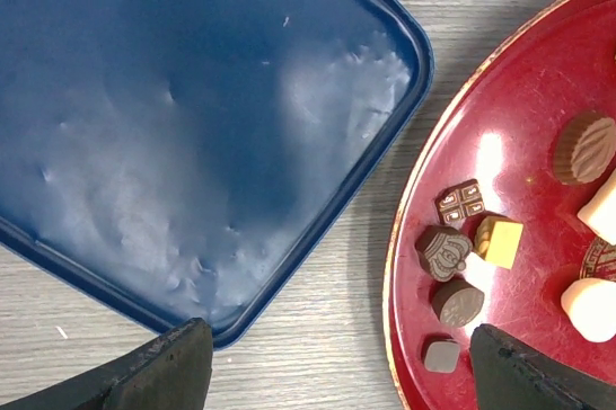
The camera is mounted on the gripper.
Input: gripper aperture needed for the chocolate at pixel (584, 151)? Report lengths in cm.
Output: I'd say 2.7 cm.
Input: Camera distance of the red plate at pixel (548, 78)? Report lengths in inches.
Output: Roughly 9.2 in.
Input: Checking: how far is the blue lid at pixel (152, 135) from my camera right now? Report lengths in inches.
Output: It's roughly 8.6 in from the lens.
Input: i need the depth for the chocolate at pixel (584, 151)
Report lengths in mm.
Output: Estimated at 233 mm.
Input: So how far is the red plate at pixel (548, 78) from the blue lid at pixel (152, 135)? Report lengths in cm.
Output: approx 18.8 cm
